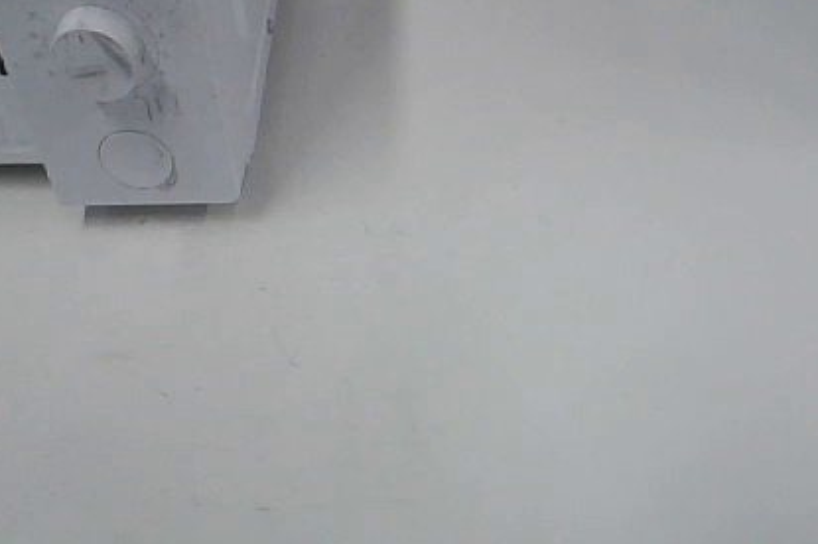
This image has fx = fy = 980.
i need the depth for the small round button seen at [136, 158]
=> 19.2 inches.
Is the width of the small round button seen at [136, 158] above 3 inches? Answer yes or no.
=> No.
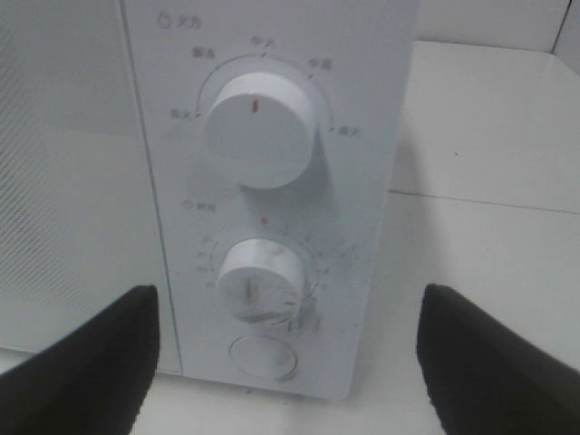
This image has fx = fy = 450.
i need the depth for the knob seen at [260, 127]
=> 5.7 inches.
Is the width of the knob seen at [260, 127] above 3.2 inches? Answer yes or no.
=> No.
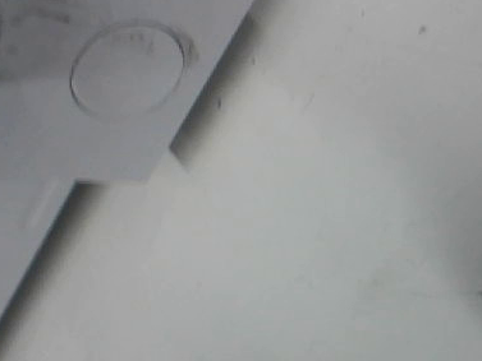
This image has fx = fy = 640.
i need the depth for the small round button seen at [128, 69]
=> 7.6 inches.
